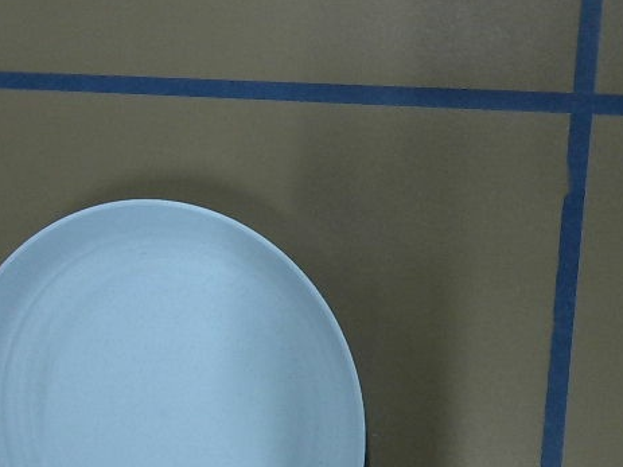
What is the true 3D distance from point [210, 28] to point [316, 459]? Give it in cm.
My estimate is 23.9 cm.

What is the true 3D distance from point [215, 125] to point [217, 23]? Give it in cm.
My estimate is 5.6 cm.

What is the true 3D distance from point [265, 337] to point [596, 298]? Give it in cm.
My estimate is 16.9 cm.

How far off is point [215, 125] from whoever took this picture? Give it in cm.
Depth: 34.7 cm.

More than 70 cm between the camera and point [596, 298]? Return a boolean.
False

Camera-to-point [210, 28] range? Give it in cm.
About 34.8 cm.

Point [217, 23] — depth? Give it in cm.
Maybe 34.8 cm.

